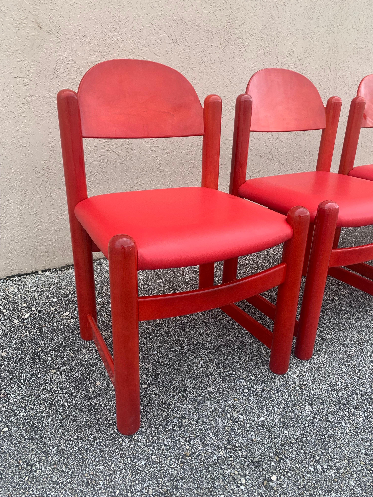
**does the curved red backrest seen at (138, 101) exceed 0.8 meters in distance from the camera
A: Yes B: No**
A: Yes

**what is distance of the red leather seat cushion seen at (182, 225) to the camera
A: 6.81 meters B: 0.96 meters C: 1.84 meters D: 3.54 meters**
B: 0.96 meters

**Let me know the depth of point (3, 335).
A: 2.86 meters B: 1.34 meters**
B: 1.34 meters

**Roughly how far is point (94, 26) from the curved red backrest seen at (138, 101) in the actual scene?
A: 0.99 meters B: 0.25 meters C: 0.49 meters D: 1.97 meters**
C: 0.49 meters

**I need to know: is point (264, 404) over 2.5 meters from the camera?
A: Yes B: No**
B: No

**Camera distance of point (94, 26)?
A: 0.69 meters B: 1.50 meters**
B: 1.50 meters

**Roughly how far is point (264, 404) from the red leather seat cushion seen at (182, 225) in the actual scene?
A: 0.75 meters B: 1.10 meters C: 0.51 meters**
C: 0.51 meters

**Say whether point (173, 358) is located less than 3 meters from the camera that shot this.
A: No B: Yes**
B: Yes

